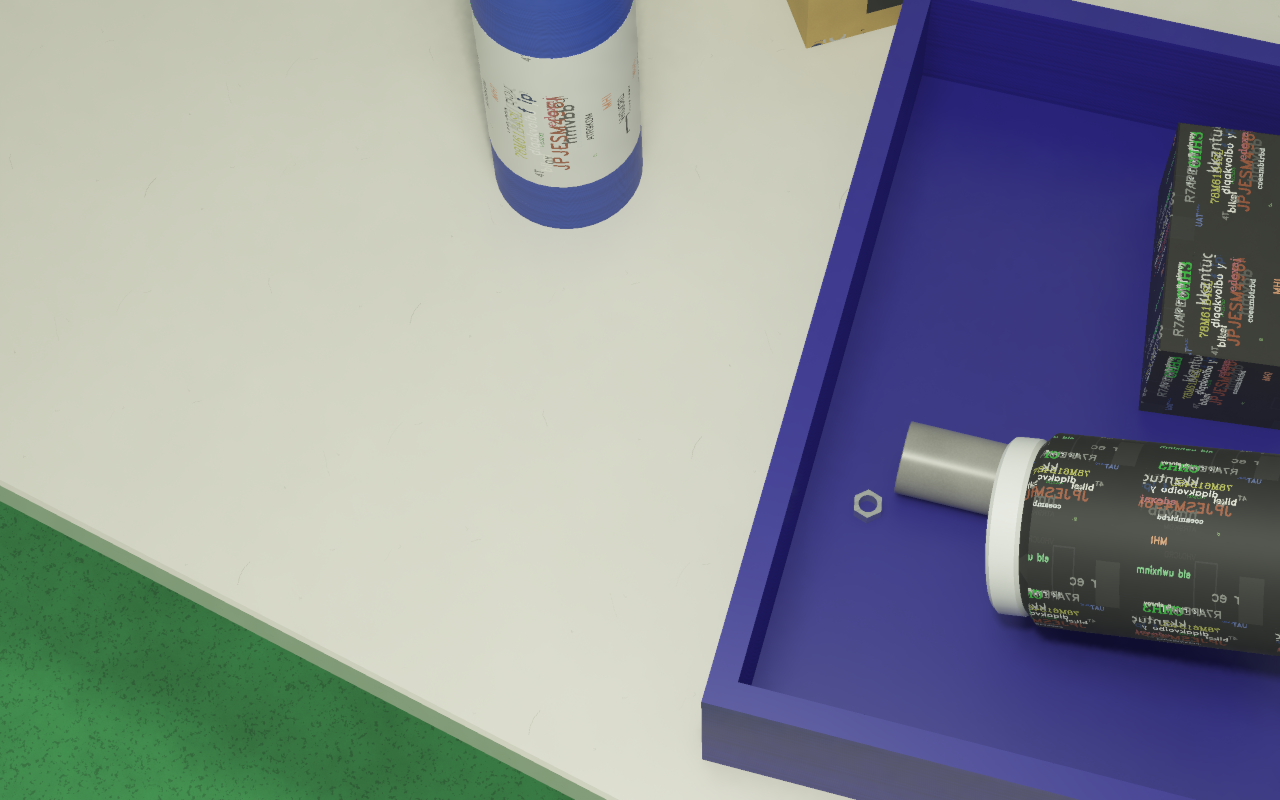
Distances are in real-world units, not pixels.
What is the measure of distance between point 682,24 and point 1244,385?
357 millimetres

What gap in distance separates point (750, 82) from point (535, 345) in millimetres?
188

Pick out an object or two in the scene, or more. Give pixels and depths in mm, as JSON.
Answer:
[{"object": "nut", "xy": [871, 498], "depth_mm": 1205}]

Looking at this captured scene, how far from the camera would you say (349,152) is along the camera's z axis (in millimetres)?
1309

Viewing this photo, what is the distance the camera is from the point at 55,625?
6.581 ft

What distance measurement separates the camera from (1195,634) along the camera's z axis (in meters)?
1.086

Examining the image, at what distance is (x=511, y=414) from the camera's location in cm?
123.8

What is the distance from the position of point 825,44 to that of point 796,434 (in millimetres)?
276

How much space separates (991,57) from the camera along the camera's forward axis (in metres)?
1.287

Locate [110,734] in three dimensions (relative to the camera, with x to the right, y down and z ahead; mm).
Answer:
(-409, 258, 1963)

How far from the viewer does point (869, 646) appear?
1.175 meters

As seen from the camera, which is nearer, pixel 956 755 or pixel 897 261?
pixel 956 755

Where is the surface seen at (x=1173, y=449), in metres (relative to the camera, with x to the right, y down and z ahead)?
(0.231, 0.021, 1.100)

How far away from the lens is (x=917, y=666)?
3.838ft

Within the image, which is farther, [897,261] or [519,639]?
[897,261]

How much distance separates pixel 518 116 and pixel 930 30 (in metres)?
0.225

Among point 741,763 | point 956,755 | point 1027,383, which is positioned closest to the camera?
point 956,755

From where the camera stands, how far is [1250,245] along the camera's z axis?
1194 millimetres
